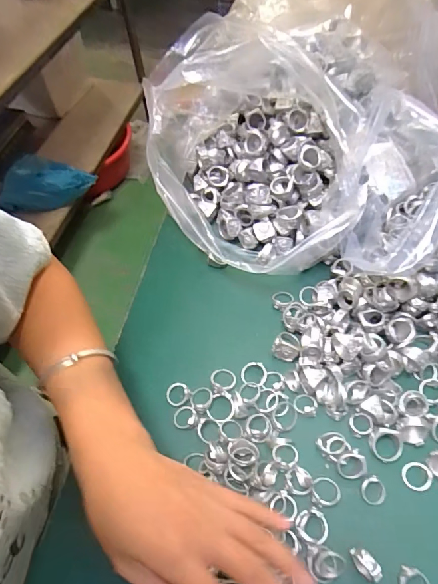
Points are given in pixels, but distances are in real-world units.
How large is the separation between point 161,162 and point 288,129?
5.99 inches

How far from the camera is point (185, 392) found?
364 millimetres

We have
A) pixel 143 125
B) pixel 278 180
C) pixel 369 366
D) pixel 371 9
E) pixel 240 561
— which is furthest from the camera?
pixel 143 125

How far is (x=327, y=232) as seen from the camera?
1.234 ft

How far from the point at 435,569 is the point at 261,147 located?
43.0 cm

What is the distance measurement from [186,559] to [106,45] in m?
2.745

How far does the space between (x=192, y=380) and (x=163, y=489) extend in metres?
0.139

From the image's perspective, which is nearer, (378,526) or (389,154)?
(378,526)

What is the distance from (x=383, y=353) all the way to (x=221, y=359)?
0.151m

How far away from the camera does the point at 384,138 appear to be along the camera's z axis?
17.62 inches

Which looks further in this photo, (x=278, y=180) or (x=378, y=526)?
(x=278, y=180)

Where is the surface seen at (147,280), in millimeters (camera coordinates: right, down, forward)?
(-80, -12, 454)

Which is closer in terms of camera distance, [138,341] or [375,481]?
[375,481]

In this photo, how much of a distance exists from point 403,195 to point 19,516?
0.428 m

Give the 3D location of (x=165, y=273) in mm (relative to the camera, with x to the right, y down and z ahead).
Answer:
(-60, -21, 460)

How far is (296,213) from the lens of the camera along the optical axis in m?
0.446

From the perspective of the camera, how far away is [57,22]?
1213 millimetres

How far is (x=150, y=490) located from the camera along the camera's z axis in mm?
238

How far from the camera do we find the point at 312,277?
43.8 cm

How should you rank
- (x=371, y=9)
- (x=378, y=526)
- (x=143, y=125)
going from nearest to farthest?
1. (x=378, y=526)
2. (x=371, y=9)
3. (x=143, y=125)

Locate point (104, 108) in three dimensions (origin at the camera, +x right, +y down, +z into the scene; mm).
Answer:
(-436, -710, 1585)

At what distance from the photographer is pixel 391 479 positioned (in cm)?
31.7

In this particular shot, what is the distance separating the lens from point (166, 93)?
1.551 ft
